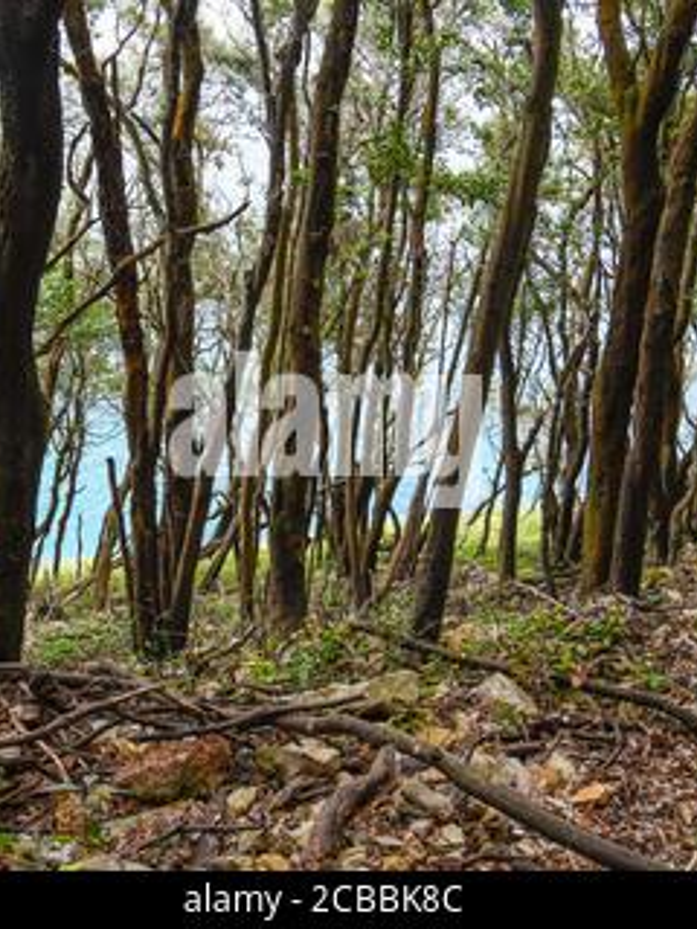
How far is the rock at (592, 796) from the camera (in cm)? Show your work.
Edge pixels: (570, 800), (614, 789)
Real size ≈ 19.8 cm
Size in the image = √((614 − 570)² + (800 − 789)²) = 45 px
Focal length ≈ 1200 px
Distance = focal length × real size / size in the image = 1200 × 19.8 / 45 = 528.0 cm
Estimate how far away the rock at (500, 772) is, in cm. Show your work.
Edge pixels: (469, 757), (531, 781)
Real size ≈ 29.8 cm
Size in the image = √((531 − 469)² + (781 − 757)²) = 66 px
Distance = focal length × real size / size in the image = 1200 × 29.8 / 66 = 541.8 cm
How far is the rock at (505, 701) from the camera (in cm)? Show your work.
Edge pixels: (482, 680), (528, 720)
Real size ≈ 32.4 cm
Size in the image = √((528 − 482)² + (720 − 680)²) = 61 px
Distance = focal length × real size / size in the image = 1200 × 32.4 / 61 = 637.4 cm
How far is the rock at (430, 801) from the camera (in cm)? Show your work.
Edge pixels: (400, 785), (453, 814)
Real size ≈ 24.4 cm
Size in the image = √((453 − 400)² + (814 − 785)²) = 60 px
Distance = focal length × real size / size in the image = 1200 × 24.4 / 60 = 488.0 cm
